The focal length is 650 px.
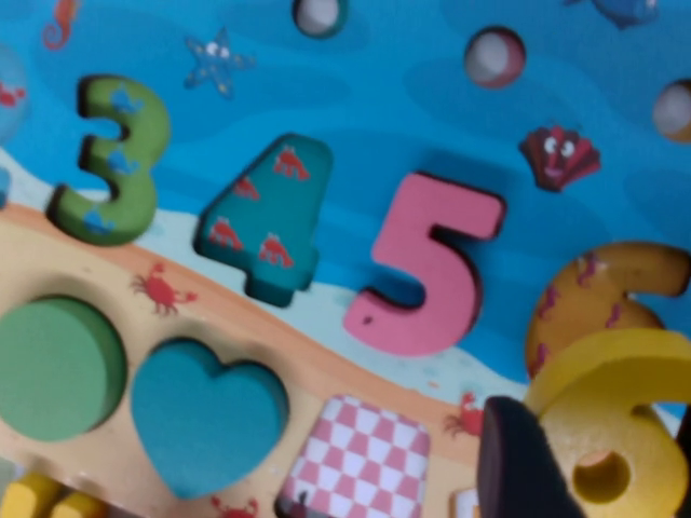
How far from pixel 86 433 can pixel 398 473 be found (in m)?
0.080

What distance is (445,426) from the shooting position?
151 millimetres

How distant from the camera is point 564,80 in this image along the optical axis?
0.138 metres

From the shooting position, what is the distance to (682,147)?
0.136 metres

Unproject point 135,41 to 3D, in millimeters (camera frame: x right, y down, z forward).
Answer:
(-47, -53, 155)

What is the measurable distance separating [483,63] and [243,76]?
0.177ft

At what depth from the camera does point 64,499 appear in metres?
0.175

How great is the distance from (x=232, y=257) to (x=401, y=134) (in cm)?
4.9

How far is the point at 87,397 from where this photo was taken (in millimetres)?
158

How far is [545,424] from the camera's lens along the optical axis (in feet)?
0.392

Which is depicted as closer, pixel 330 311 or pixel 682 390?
pixel 682 390

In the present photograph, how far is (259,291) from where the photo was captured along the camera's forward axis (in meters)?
0.155

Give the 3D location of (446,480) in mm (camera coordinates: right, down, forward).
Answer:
(26, 50, 153)

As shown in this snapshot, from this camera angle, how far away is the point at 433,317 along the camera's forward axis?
140 mm

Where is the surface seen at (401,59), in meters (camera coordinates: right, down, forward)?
(0.014, -0.045, 0.144)

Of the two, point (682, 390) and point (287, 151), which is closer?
point (682, 390)

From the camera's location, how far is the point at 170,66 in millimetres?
154

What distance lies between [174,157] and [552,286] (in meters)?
0.092

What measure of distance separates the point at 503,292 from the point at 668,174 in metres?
0.041

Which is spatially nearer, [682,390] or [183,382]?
[682,390]

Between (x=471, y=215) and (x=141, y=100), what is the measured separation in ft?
0.270
